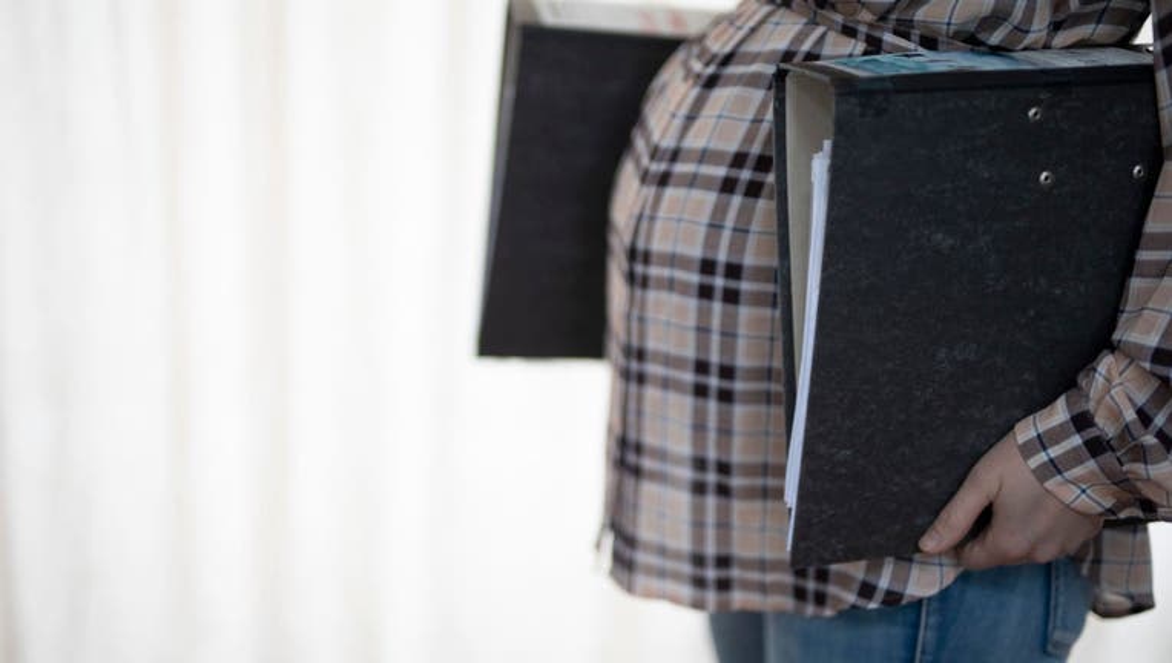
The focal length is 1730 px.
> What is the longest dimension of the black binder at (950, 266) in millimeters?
322 mm
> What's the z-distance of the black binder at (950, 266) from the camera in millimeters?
996 mm
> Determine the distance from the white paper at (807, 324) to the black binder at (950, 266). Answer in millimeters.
88 mm
